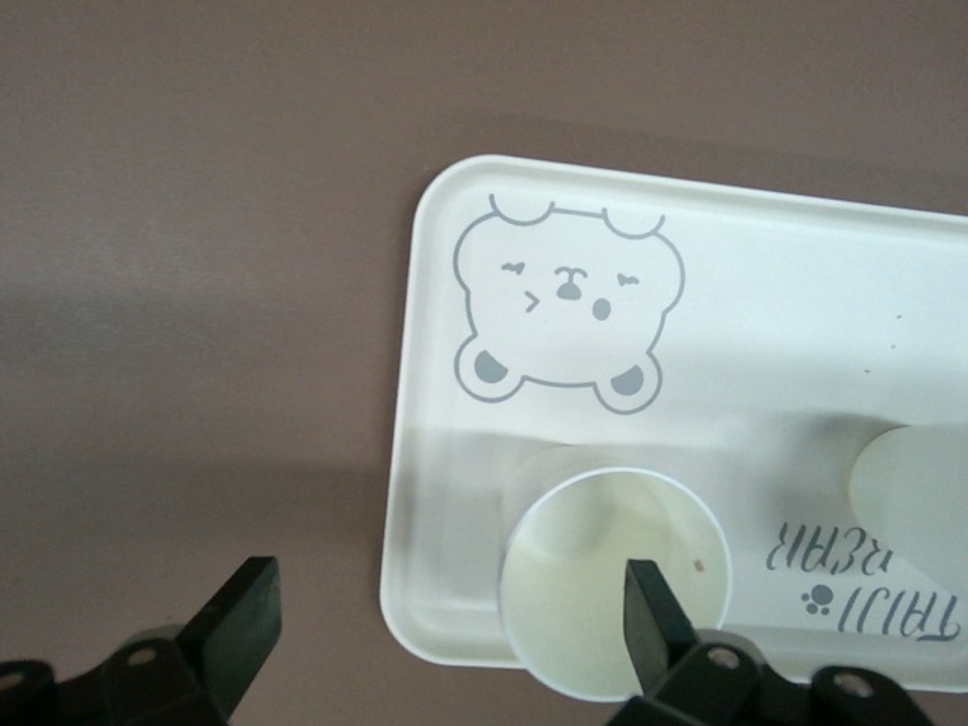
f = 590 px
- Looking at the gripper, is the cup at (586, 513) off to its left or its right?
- Right
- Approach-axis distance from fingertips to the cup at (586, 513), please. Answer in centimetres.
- 10.2 centimetres
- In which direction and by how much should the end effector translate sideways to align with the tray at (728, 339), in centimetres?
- 11.9 centimetres to the right
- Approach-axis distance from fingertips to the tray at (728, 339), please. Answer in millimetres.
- 109 millimetres
